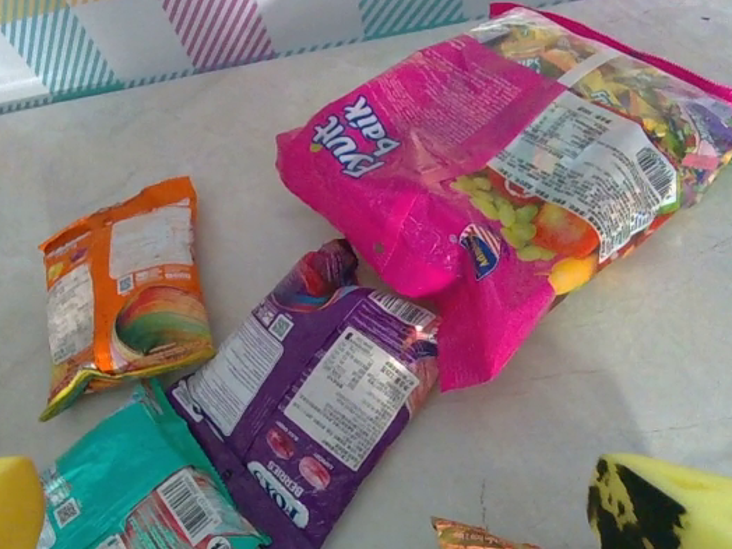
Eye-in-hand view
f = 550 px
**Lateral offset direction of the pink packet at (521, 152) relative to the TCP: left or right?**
Right

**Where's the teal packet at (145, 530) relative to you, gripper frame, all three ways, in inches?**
3.3 inches to the left / 6.5 inches down / 4.9 inches forward

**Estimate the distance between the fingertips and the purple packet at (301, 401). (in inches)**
8.0 inches

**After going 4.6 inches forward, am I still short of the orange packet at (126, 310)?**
Yes

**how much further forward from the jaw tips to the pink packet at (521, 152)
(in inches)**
9.6 inches

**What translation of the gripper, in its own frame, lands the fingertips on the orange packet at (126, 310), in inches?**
4.6 inches to the left / 4.0 inches down / 9.4 inches forward

